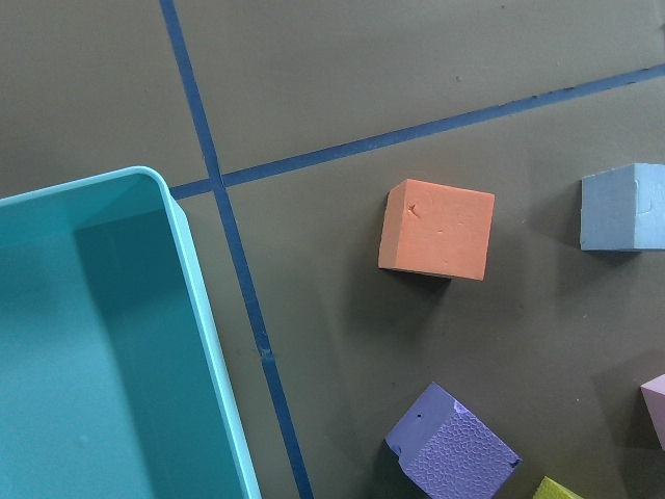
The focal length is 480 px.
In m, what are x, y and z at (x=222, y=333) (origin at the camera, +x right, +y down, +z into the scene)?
(-0.083, 0.061, 0.364)

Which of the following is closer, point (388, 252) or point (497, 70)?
point (388, 252)

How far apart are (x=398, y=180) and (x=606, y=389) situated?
0.811ft

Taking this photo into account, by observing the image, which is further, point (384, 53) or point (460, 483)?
point (384, 53)

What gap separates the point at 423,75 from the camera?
0.386 m

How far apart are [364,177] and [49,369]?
0.891 feet

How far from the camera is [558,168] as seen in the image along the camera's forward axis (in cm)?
40.0

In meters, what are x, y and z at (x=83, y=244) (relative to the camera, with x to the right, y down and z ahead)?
(-0.181, -0.005, 0.351)

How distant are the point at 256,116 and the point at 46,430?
275mm

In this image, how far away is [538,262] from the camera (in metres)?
0.397

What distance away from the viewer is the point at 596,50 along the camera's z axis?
405 millimetres

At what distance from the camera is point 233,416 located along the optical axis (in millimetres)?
306

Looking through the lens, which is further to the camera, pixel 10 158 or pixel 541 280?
pixel 541 280

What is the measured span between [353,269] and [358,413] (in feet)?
0.367

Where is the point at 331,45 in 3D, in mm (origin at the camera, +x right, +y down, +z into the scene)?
(-1, -161, 377)

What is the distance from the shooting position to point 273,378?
36.8 centimetres

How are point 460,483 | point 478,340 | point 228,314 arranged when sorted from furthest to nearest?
1. point 478,340
2. point 228,314
3. point 460,483

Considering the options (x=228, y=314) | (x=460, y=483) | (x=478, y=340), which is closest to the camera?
(x=460, y=483)

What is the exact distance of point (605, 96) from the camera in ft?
1.331

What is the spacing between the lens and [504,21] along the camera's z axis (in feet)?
1.297

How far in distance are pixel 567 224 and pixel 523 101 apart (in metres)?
0.108

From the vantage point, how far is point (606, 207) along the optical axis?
37.3 centimetres

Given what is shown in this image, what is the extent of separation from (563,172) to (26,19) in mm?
429
